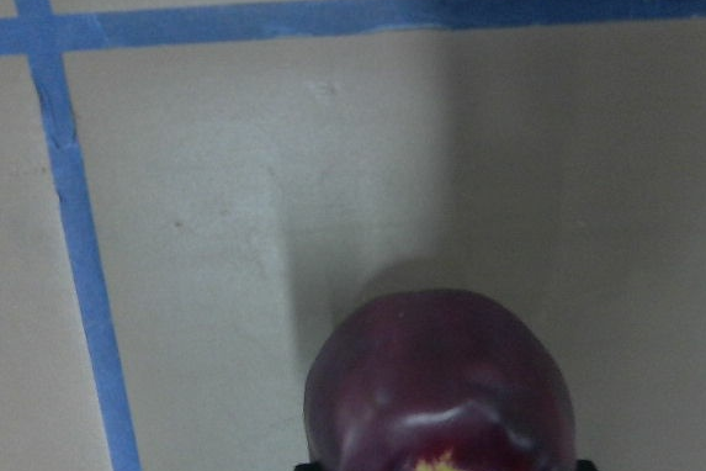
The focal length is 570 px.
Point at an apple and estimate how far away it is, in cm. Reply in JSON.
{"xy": [439, 423], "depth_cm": 12.8}
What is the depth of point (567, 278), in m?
0.190
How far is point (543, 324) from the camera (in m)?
0.194
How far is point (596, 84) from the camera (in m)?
0.172
